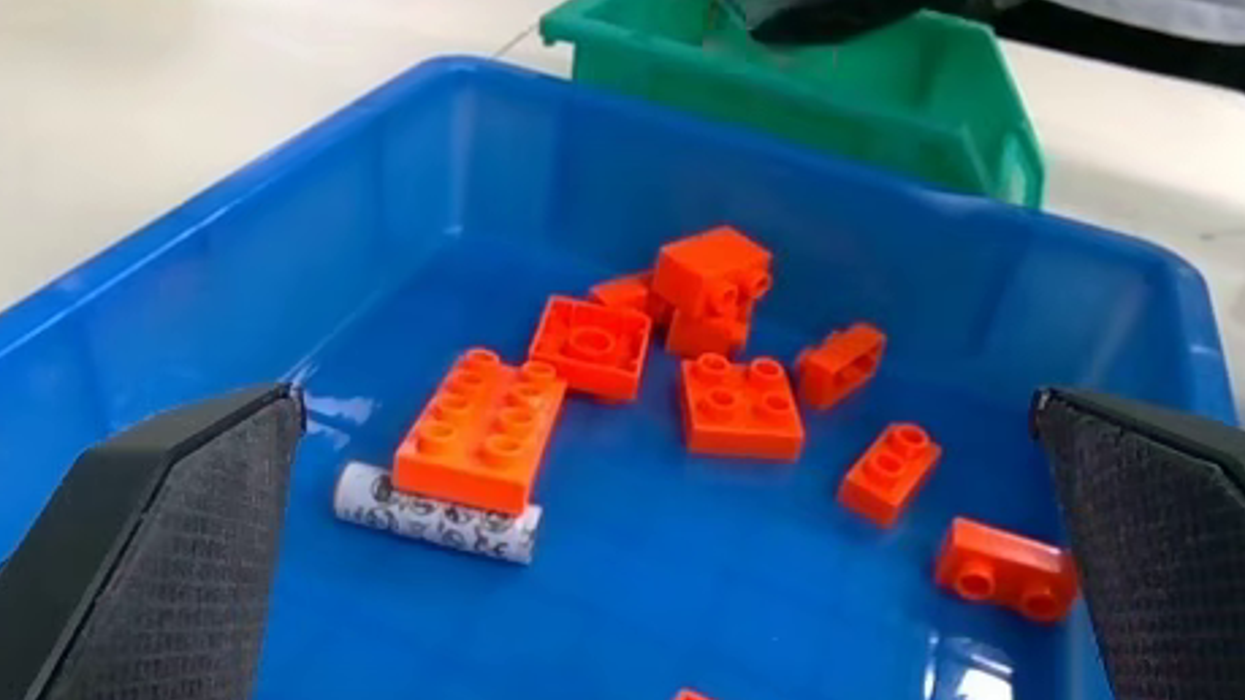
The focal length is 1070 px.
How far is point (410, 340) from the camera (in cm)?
30.7
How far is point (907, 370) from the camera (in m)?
0.324
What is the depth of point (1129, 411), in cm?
9.0
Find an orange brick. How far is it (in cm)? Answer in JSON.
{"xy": [473, 449], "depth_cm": 24.8}
